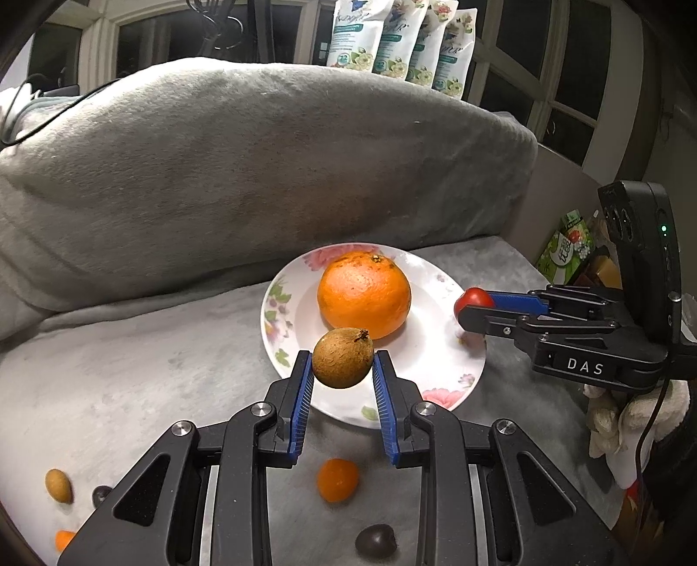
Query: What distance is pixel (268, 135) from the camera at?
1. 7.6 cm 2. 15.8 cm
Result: 2
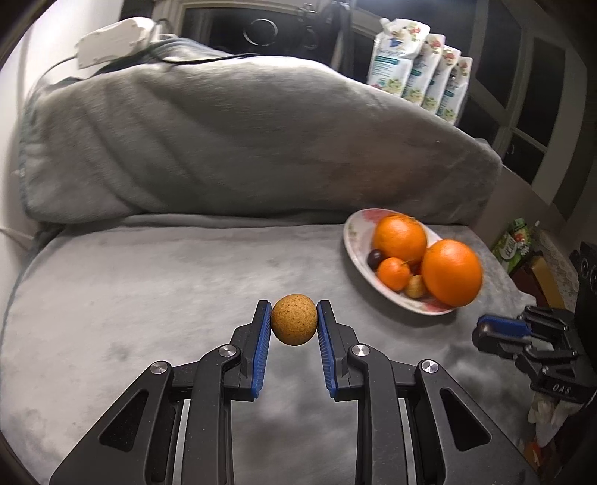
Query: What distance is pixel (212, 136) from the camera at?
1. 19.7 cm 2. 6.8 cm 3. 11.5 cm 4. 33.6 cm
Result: 1
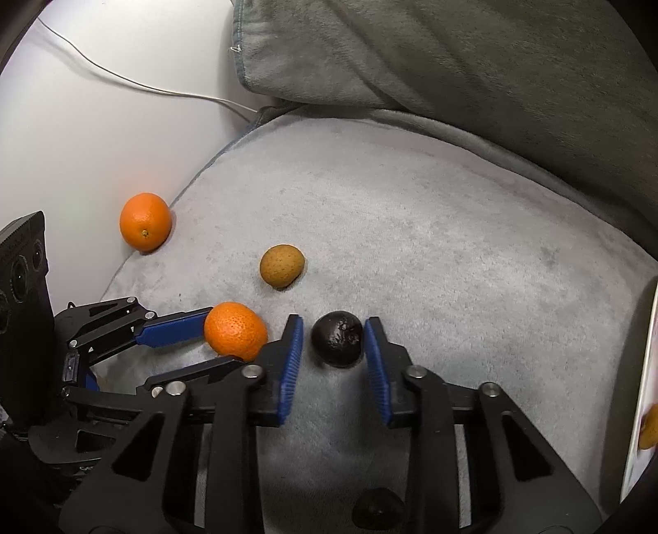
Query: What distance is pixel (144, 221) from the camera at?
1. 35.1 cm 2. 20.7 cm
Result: 2
